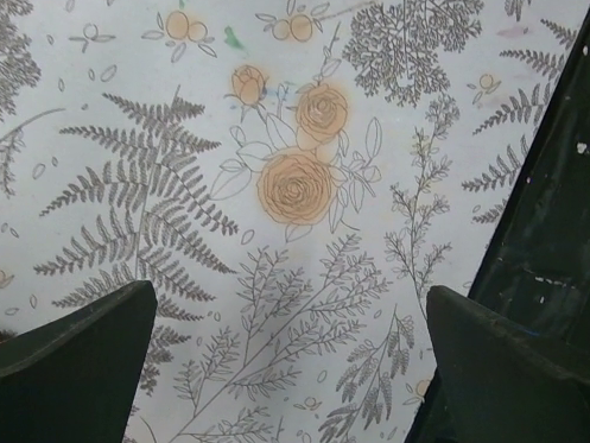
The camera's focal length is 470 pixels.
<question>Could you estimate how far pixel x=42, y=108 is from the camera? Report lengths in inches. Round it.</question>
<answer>The depth is 9 inches.</answer>
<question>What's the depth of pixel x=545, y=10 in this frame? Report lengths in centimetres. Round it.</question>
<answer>About 25 centimetres.</answer>
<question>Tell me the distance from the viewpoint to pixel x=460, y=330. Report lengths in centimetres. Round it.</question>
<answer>Approximately 12 centimetres.</answer>
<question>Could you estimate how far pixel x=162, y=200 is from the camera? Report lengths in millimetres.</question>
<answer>238 millimetres, roughly.</answer>
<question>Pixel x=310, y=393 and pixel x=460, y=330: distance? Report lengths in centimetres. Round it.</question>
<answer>Around 16 centimetres.</answer>
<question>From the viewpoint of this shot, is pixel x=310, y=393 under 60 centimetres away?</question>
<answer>Yes</answer>
